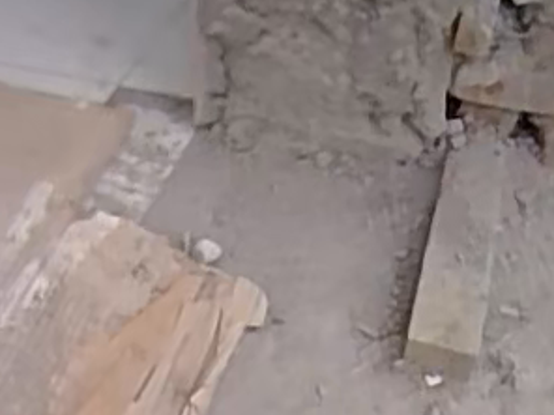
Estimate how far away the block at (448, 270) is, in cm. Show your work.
Edges: (487, 138), (435, 373)
Physical size ≈ 21.1 cm
Size in the image = √((487 − 435)² + (373 − 138)²) = 241 px
Focal length ≈ 1080 px
Depth = focal length × physical size ÷ size in the image = 1080 × 21.1 ÷ 241 = 94.6 cm
